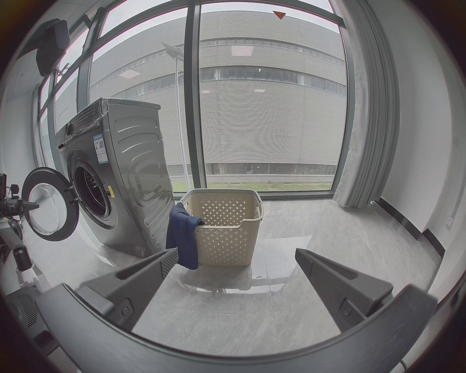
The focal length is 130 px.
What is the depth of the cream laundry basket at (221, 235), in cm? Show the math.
Physical size: about 41.6 cm
Edges: (221, 266), (222, 188)
Size in the image = sqrt((222 - 221)^2 + (266 - 188)^2) = 78 px
Depth = focal length * physical size / size in the image = 130 * 41.6 / 78 = 69.3 cm
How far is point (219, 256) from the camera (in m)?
0.562
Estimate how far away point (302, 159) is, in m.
1.127
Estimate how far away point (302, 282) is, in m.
0.489
